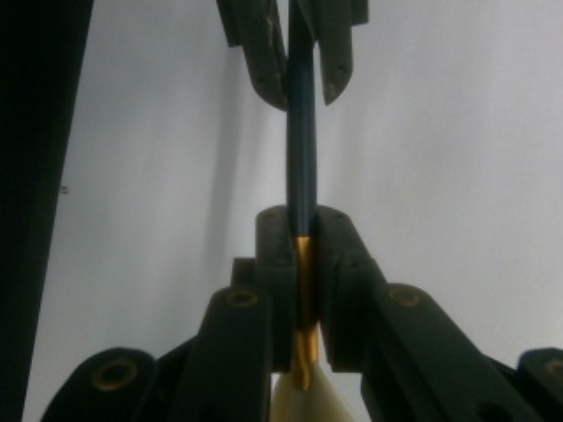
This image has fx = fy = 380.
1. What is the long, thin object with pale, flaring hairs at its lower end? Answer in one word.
Paintbrush
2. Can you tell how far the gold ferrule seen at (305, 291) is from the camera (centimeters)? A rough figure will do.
I'd say 9 cm.
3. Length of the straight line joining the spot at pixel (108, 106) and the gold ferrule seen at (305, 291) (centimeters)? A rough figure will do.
approx 11 cm
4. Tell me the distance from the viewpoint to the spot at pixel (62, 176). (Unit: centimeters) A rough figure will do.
I'd say 14 cm.
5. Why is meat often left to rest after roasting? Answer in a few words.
So it keeps its juices
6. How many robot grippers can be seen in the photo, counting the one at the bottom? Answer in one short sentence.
There are two grippers.
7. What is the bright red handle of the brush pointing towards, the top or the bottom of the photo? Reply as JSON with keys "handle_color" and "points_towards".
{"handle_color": "dark blue, not bright red", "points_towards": "top"}
